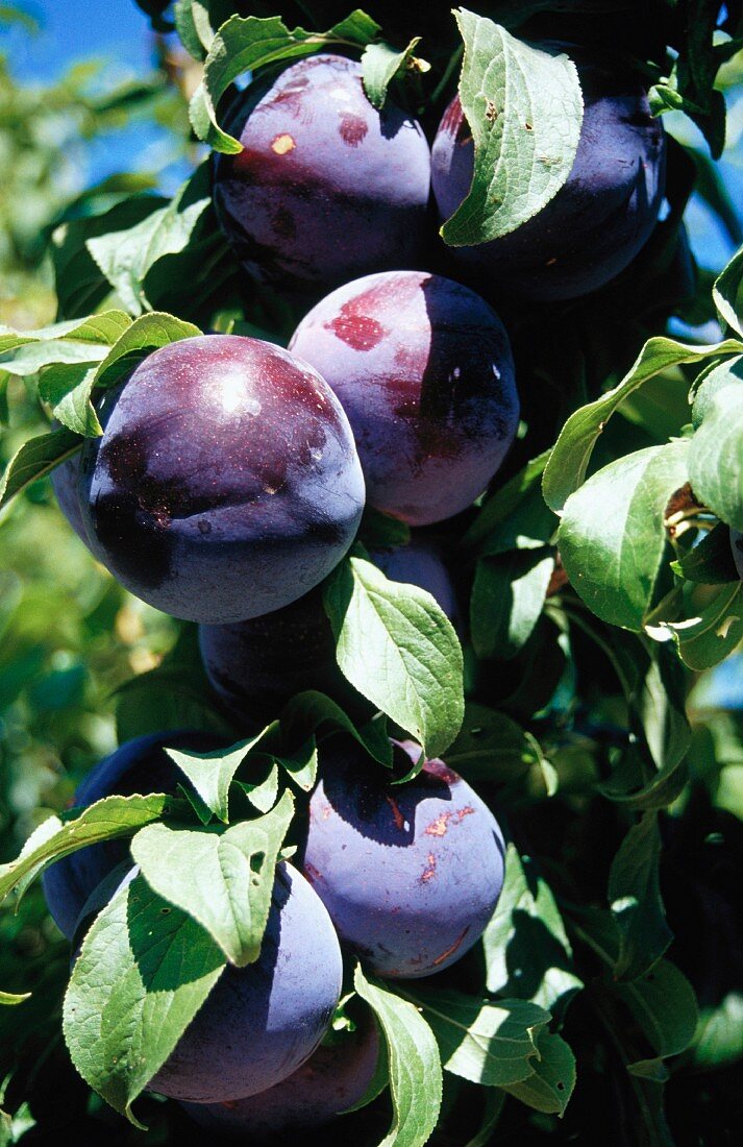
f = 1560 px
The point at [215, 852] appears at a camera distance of 301mm.
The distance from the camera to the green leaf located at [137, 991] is 302mm.
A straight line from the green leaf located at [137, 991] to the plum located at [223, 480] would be 102mm long.
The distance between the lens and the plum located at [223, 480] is 317mm.
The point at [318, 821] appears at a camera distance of 346mm.
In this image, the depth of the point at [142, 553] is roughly 323mm.
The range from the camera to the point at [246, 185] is 370mm.
